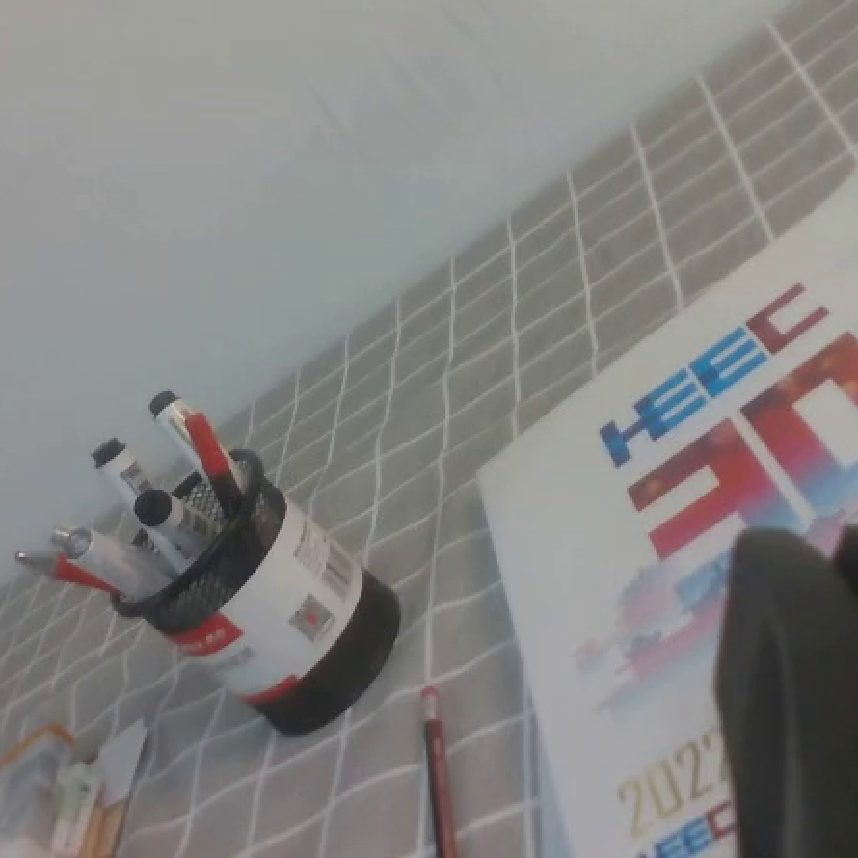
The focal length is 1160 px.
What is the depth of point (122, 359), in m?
0.884
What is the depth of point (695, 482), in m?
0.420
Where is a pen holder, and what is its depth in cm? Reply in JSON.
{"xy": [292, 625], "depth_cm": 49.4}
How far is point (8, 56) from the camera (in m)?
0.757
